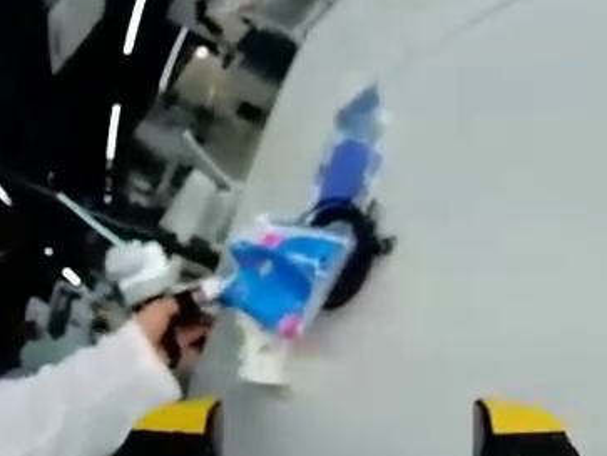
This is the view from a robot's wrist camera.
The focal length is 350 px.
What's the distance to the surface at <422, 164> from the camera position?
308 mm or so.
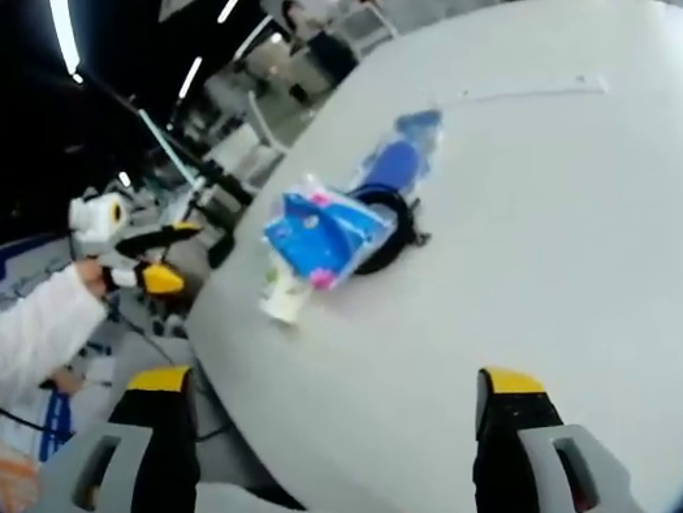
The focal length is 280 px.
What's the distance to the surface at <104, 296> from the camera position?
293 mm or so.
